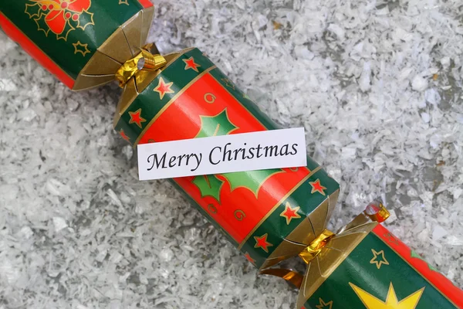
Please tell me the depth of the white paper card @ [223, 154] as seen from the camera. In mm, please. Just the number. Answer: 269
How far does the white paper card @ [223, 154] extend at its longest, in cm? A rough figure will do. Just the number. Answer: 7
